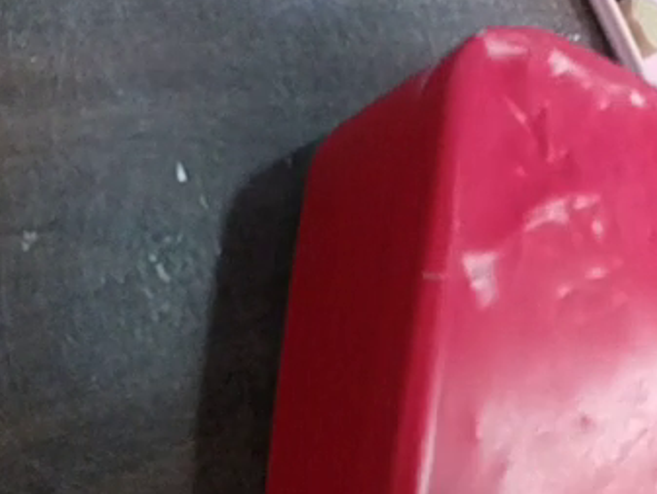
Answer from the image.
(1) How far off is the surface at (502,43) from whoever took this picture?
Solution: 11.0cm or so.
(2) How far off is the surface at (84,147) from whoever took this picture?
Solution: 14.5cm or so.
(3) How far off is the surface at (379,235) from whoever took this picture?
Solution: 11.4cm or so.
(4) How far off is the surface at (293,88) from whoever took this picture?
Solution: 17.2cm or so.
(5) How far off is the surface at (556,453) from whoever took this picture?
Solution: 10.2cm or so.
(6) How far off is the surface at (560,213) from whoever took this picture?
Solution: 10.9cm or so.
